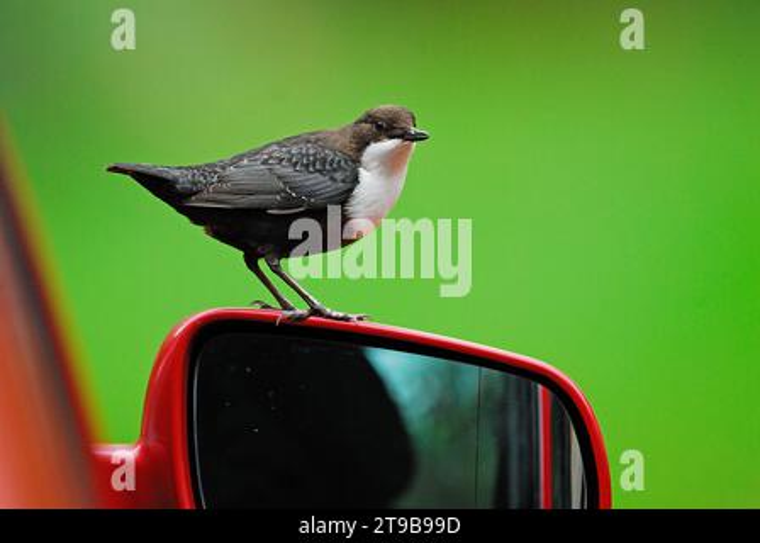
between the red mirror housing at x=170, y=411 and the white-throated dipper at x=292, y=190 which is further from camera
The white-throated dipper.
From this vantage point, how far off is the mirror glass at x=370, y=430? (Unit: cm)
About 60 cm.
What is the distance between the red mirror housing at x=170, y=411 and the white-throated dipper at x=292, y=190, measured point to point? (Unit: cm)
About 21 cm.
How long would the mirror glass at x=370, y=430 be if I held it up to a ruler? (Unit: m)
About 0.18 m.
